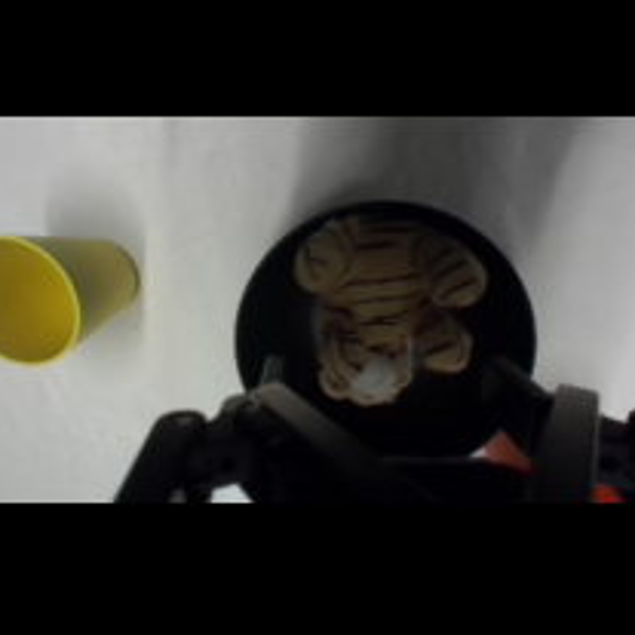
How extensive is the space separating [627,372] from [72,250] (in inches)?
15.21

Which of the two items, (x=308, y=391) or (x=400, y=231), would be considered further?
(x=308, y=391)

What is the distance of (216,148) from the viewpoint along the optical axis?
0.826 feet

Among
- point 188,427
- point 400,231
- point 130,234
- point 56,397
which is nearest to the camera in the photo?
point 188,427

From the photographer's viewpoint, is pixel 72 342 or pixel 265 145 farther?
pixel 265 145

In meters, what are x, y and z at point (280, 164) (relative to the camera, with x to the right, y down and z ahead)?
(-0.025, -0.105, 0.251)

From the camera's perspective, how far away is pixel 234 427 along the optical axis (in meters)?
0.107

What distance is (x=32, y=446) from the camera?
1.123ft

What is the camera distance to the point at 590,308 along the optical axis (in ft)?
0.864

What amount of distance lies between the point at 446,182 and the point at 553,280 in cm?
10.2

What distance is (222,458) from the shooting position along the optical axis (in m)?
0.100

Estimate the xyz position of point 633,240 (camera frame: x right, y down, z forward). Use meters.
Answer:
(0.208, -0.051, 0.248)

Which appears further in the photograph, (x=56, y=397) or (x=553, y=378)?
(x=56, y=397)

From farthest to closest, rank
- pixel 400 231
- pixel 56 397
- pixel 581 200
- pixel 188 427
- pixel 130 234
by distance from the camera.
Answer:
pixel 56 397, pixel 130 234, pixel 581 200, pixel 400 231, pixel 188 427

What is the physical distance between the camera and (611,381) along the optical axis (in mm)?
278

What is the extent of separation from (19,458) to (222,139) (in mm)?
349

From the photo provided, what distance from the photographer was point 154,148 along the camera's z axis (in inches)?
10.04

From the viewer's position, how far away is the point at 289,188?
256mm

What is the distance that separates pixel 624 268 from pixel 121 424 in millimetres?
409

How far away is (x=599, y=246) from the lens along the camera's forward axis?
0.823 feet

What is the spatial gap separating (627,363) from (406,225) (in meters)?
0.209

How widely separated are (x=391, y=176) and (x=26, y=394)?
14.08 inches

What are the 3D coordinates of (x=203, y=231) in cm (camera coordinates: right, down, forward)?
(-8.3, -6.3, 27.0)
